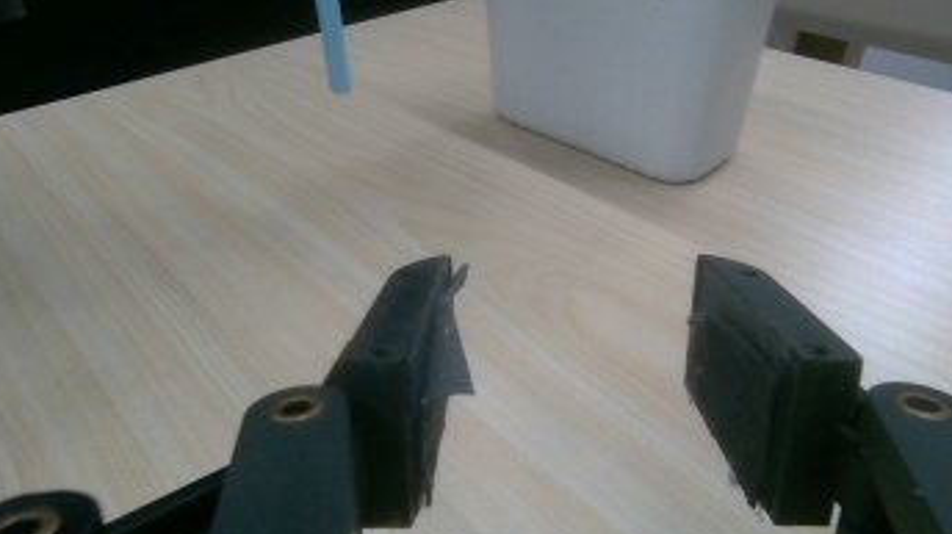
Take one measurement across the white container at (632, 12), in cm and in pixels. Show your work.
True span ≈ 14.1 cm
Opposite edges: (493, 56), (759, 56)
Apparent span = 759 - 493 = 266 px
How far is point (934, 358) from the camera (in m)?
0.214
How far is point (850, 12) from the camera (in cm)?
143.8
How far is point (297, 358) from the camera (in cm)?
21.5
